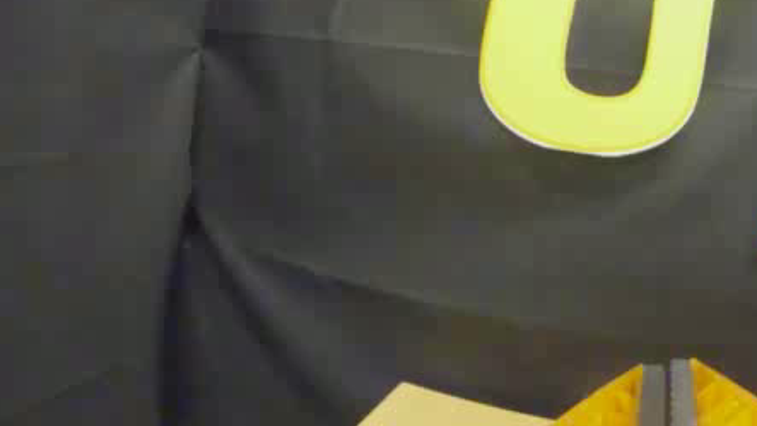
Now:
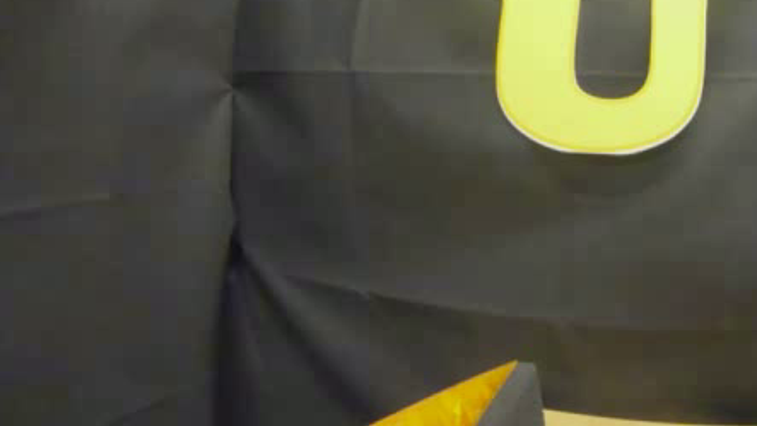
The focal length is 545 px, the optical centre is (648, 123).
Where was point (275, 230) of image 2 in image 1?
[236, 203]
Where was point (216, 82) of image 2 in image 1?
[185, 40]
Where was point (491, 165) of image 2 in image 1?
[467, 153]
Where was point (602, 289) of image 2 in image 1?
[570, 294]
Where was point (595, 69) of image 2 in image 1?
[586, 62]
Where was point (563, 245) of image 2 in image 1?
[533, 245]
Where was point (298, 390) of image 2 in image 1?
[248, 369]
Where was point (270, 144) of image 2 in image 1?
[237, 113]
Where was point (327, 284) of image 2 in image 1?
[285, 264]
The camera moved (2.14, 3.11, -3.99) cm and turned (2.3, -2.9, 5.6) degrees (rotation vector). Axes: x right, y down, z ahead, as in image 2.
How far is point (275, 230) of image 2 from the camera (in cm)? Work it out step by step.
Same point in image 1: (236, 203)
Lens distortion: too large to triangulate
Depth ≈ 73.5 cm
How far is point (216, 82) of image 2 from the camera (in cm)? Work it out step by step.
Same point in image 1: (185, 40)
Lens distortion: too large to triangulate
Depth ≈ 74.2 cm
